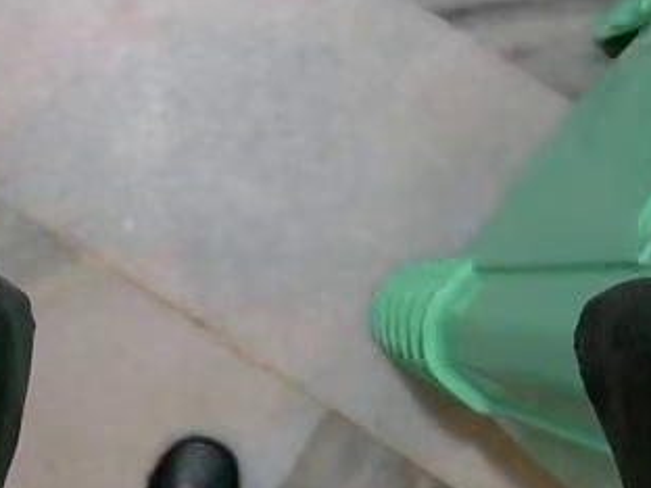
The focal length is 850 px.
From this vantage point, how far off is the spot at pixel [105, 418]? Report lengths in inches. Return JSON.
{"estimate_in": 24.7}
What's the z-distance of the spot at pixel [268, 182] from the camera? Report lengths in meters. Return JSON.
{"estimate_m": 0.648}
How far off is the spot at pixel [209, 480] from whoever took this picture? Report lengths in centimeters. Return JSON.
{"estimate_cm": 60.7}
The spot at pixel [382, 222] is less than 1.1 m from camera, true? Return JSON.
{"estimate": true}
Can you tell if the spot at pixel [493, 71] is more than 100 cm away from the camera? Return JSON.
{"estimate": false}
